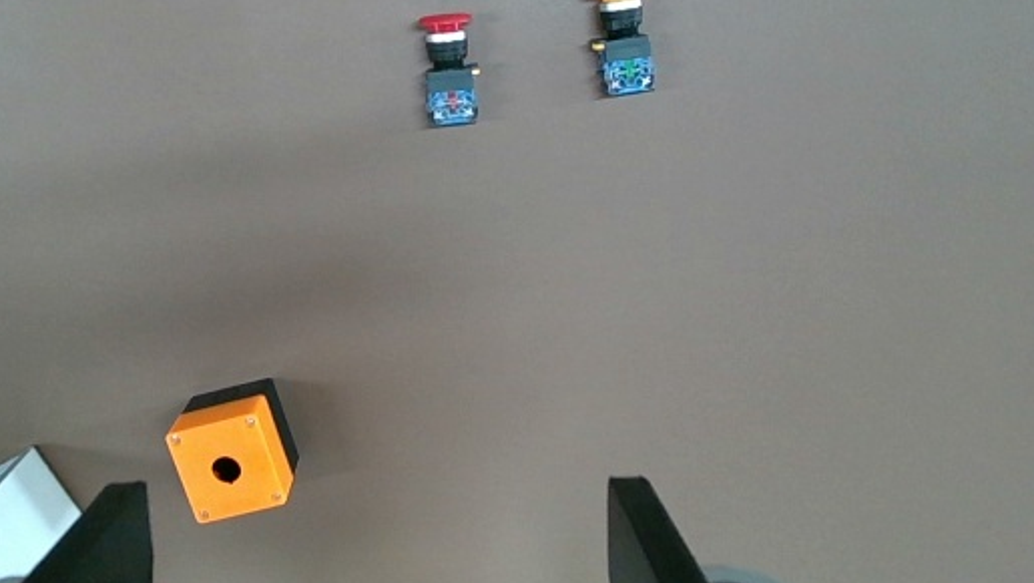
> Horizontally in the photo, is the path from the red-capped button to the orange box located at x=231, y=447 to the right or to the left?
left
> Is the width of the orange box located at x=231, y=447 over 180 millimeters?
no
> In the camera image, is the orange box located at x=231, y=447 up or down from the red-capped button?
down
